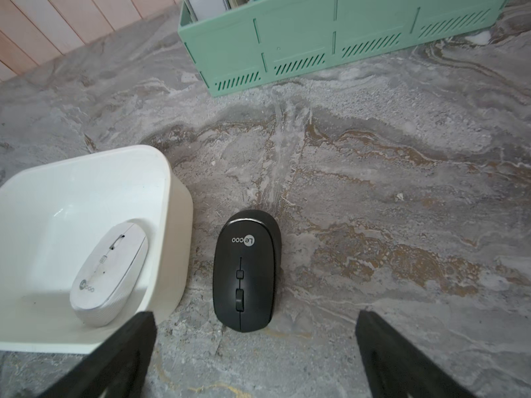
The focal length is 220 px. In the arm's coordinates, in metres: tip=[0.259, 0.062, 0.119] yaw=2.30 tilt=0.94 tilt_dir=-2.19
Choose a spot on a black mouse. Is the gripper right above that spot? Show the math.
Black mouse: pixel (249, 241)
Going straight down, the gripper lands at: (296, 316)
Error right in the picture ≈ -0.034 m
Error up in the picture ≈ 0.055 m
Picture right, in the arm's axes = (cos(yaw), sin(yaw)) = (cos(2.30), sin(2.30)) = (-0.666, 0.746)
Picture up, in the arm's axes = (-sin(yaw), cos(yaw)) = (-0.746, -0.666)
Move = error right × picture right + error up × picture up = -0.034 × (-0.666, 0.746) + 0.055 × (-0.746, -0.666) = (-0.018, -0.062) m
Goal = tip + move = (0.259, 0.062) + (-0.018, -0.062) = (0.241, 0.000) m
Length of the move = √((-0.018)² + (-0.062)²) = 0.065 m
Lined up (within 0.02 m)? 0.065 ≥ 0.02, so no
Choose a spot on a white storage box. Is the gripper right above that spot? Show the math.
White storage box: pixel (52, 212)
Going straight down, the gripper lands at: (296, 316)
Error right in the picture ≈ -0.311 m
Error up in the picture ≈ 0.111 m
Picture right, in the arm's axes = (cos(yaw), sin(yaw)) = (cos(2.30), sin(2.30)) = (-0.666, 0.746)
Picture up, in the arm's axes = (-sin(yaw), cos(yaw)) = (-0.746, -0.666)
Move = error right × picture right + error up × picture up = -0.311 × (-0.666, 0.746) + 0.111 × (-0.746, -0.666) = (0.124, -0.306) m
Goal = tip + move = (0.259, 0.062) + (0.124, -0.306) = (0.383, -0.244) m
Length of the move = √(0.124² + (-0.306)²) = 0.330 m
Lined up (within 0.02 m)? 0.330 ≥ 0.02, so no
